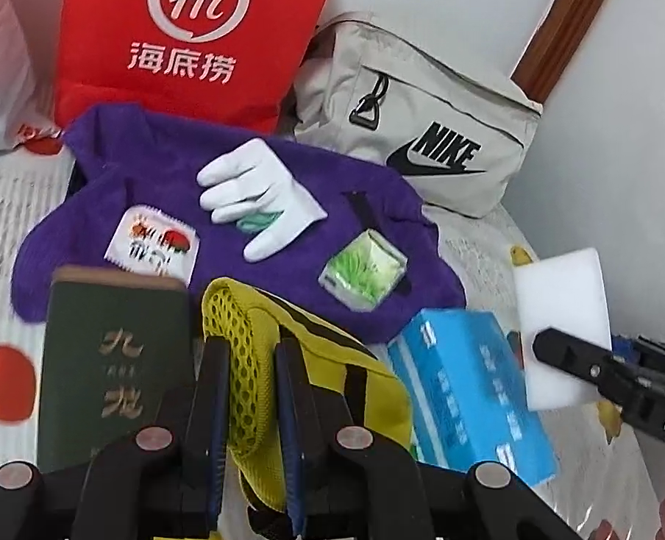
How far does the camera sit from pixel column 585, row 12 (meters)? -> 0.590 m
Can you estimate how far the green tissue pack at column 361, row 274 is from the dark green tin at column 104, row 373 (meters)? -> 0.226 m
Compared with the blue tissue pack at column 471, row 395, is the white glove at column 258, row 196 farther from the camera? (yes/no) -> Yes
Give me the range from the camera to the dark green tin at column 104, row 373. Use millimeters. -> 189 mm
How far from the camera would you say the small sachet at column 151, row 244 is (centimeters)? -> 30.8 cm
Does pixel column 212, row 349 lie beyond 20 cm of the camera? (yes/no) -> No
